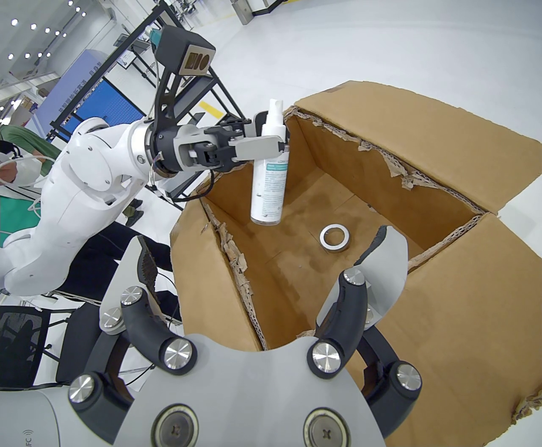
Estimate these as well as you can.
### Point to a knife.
I can't answer that: there isn't a knife in the photo.

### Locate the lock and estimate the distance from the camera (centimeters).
I don't see any lock in this image.

